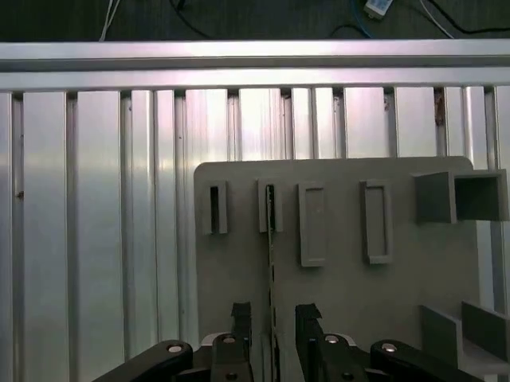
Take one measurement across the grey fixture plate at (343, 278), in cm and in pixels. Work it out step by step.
Actual size ≈ 20.6 cm
Edge pixels: (197, 273), (478, 264)
Size in the image = √((478 − 197)² + (273 − 264)²) = 281 px
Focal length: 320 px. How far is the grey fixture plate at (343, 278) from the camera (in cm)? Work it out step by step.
Distance from the camera = focal length × actual size ÷ size in the image = 320 × 20.6 ÷ 281 = 23.5 cm
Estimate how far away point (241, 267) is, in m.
0.224
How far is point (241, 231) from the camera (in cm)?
22.5
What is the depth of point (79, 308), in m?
0.227
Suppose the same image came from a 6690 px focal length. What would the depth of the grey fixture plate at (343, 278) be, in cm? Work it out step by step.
Distance from the camera = focal length × actual size ÷ size in the image = 6690 × 20.6 ÷ 281 = 490.4 cm
